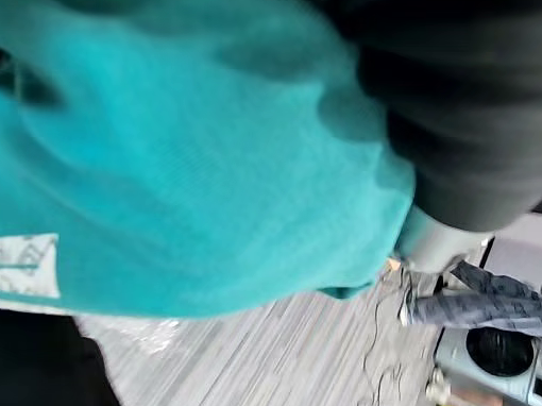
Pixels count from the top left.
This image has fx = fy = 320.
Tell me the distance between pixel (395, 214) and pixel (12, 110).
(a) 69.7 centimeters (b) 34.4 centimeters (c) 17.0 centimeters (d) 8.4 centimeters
(d) 8.4 centimeters
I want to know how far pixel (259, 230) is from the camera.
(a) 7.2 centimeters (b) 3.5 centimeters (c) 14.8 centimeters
(a) 7.2 centimeters
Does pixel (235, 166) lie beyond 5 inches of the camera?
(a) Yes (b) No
(b) No
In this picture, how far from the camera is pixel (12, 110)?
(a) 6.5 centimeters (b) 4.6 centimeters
(a) 6.5 centimeters
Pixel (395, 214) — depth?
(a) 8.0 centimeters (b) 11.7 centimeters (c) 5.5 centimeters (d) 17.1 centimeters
(a) 8.0 centimeters
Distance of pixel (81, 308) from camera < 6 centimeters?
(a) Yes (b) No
(b) No
